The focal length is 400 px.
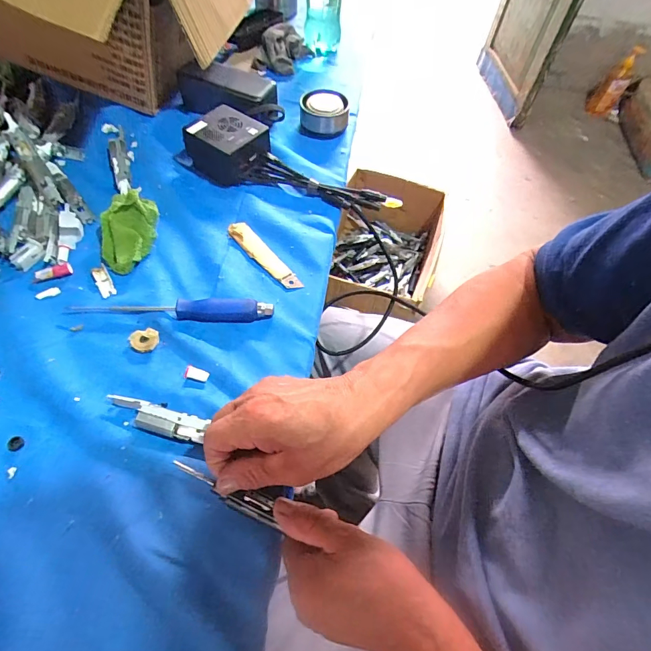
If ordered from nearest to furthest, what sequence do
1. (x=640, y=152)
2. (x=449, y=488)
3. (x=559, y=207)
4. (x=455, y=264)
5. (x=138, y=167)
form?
1. (x=449, y=488)
2. (x=138, y=167)
3. (x=455, y=264)
4. (x=559, y=207)
5. (x=640, y=152)

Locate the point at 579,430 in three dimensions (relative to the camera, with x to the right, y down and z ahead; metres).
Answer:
(0.175, 0.073, 0.275)

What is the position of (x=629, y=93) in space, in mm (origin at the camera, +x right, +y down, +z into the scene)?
(1229, -937, 1606)

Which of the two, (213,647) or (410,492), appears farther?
(410,492)

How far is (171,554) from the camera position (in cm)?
28.2

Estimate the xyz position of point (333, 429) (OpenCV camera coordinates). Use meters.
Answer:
(0.005, 0.067, 0.256)

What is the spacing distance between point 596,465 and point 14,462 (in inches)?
16.30

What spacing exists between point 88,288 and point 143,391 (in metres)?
0.132

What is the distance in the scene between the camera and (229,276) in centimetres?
40.5

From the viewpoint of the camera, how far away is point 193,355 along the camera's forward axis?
36.3 cm

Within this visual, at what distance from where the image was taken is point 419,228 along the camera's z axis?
1236 mm

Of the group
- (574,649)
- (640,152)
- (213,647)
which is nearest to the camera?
(574,649)

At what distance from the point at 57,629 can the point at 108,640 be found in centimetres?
3.2

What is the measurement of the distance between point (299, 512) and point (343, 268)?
934 mm

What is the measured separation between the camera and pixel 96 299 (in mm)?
387

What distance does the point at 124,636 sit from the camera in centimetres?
25.4

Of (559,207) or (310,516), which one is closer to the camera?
(310,516)

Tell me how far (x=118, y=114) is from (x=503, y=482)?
0.631m

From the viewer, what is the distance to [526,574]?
281 millimetres

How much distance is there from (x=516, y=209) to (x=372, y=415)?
1365 mm

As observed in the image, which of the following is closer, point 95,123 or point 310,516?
point 310,516

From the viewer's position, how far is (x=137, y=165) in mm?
485

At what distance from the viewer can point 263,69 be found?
619mm
